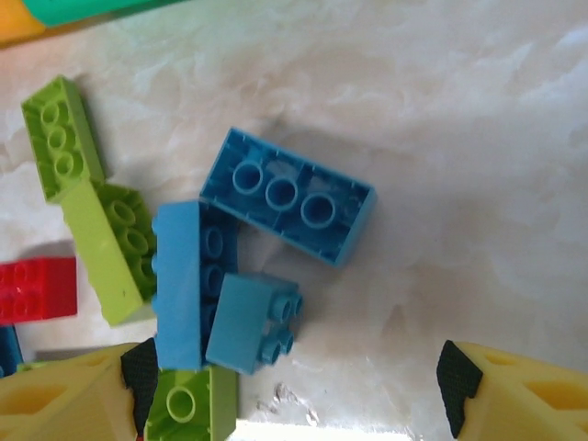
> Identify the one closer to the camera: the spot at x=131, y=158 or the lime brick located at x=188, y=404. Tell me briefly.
the lime brick located at x=188, y=404
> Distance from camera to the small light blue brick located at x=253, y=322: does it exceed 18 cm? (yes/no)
No
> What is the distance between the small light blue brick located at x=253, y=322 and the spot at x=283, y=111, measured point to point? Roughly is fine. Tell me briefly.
Approximately 10 cm.
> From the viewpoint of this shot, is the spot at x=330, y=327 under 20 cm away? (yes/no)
Yes
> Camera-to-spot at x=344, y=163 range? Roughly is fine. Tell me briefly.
About 15 cm from the camera.
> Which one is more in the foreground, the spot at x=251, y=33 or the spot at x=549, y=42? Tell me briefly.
The spot at x=549, y=42.
